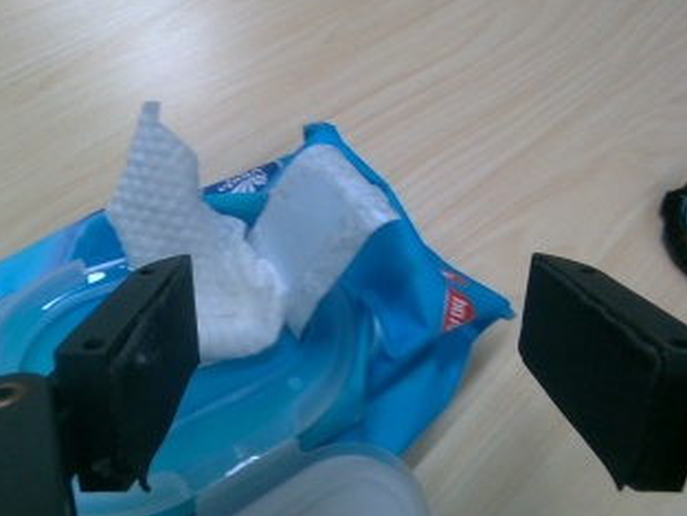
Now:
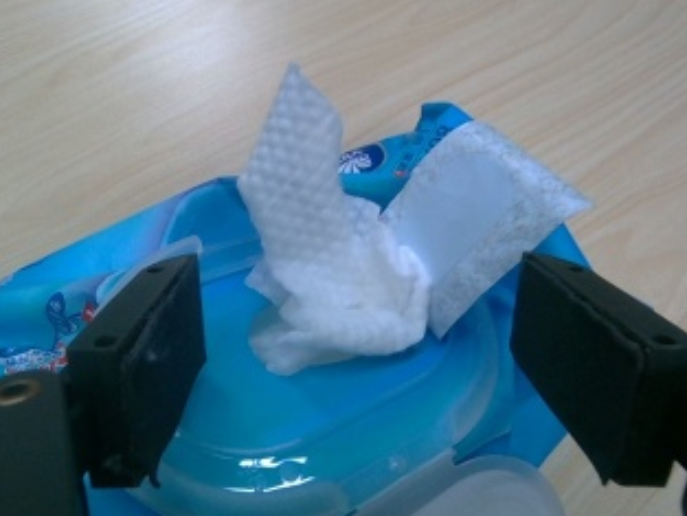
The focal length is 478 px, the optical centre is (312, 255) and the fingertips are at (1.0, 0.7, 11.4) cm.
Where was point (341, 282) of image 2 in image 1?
[209, 294]
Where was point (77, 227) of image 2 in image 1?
[0, 253]
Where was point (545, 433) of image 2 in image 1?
[408, 421]
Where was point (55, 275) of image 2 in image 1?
out of view
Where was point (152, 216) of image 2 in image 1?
[55, 241]
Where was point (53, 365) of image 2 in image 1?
out of view
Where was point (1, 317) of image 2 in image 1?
out of view
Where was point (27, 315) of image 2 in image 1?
out of view
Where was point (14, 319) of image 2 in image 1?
out of view
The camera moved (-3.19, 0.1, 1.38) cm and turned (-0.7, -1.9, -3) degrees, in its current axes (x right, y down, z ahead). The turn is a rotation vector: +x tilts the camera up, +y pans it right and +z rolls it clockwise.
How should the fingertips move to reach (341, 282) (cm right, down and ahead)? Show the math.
Same point in image 1: (209, 294)
Lens distortion: small
Corrected for the turn = (209, 294) rotated by (0.7, 1.9, 3) degrees = (224, 283)
Parallax in x = 224 - 341 = -117 px
Pixels from centre = 224 - 312 = -88 px
Depth = (focal length * move right - pixels from centre * move ahead) / parallax = (478 * (-3.19) - (-88) * 1.38) / (-117) = (-1524.82 - (-121.44)) / (-117) = -1403.38 / (-117) = 12.0 cm
Right of the camera = (x - centre x) * depth / focal length = (341 - 312) * 12.0 / 478 = 0.7 cm
Down from the camera = (y - centre y) * depth / focal length = (282 - 255) * 12.0 / 478 = 0.7 cm
Offset = (right, down, depth) - fingertips = (0.7, 0.7, 12.0) - (1.0, 0.7, 11.4) = (-0.3, 0.0, 0.6) cm
Between the fingers? maybe
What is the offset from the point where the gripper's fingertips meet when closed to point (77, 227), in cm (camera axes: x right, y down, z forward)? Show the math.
Same point in image 1: (0, 253)
Lens distortion: small
Corrected for the turn = (0, 253) rotated by (0.7, 1.9, 3) degrees = (23, 232)
Parallax in x = 23 - 77 = -54 px
Pixels from centre = 23 - 312 = -289 px
Depth = (focal length * move right - pixels from centre * move ahead) / parallax = (478 * (-3.19) - (-289) * 1.38) / (-54) = (-1524.82 - (-398.82)) / (-54) = -1126 / (-54) = 20.9 cm
Right of the camera = (x - centre x) * depth / focal length = (77 - 312) * 20.9 / 478 = -10.3 cm
Down from the camera = (y - centre y) * depth / focal length = (227 - 255) * 20.9 / 478 = -1.2 cm
Offset = (right, down, depth) - fingertips = (-10.3, -1.2, 20.9) - (1.0, 0.7, 11.4) = (-11.3, -1.9, 9.5) cm
Between the fingers? no
